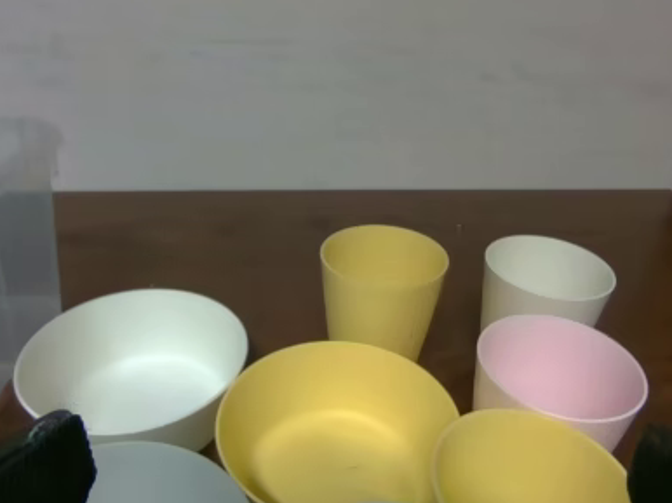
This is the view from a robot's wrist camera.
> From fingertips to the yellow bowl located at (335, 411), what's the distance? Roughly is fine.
0.25 meters
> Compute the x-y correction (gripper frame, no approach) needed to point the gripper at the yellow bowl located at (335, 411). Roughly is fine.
0.01 meters left; 0.15 meters down
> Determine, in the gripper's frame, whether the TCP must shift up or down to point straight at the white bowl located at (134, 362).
down
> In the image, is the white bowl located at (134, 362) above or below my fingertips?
above
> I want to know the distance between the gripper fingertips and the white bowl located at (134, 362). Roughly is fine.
0.30 meters
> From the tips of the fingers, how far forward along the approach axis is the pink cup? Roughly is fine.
0.18 meters
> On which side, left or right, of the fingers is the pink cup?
right
